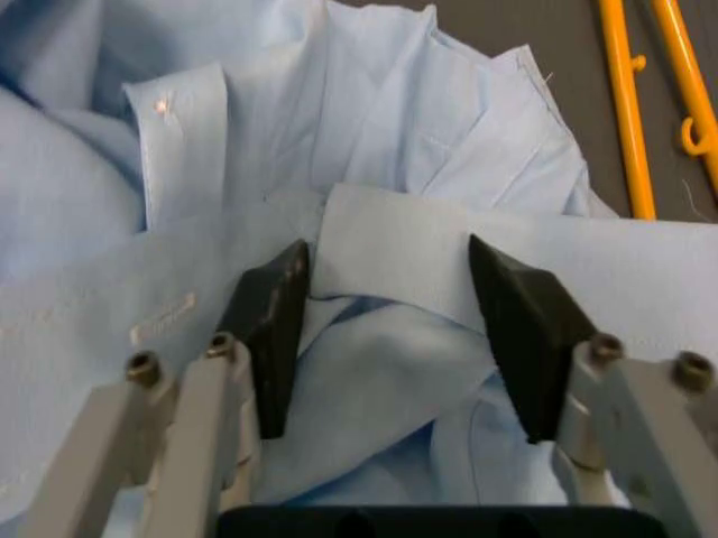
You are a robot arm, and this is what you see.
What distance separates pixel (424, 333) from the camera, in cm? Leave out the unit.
14.5
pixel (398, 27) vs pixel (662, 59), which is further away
pixel (662, 59)
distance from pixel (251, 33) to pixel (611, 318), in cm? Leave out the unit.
16.9
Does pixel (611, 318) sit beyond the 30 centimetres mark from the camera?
No
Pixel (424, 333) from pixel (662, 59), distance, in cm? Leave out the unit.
23.8
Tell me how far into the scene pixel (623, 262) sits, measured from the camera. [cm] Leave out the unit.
14.8
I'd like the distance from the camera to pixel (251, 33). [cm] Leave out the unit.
15.0
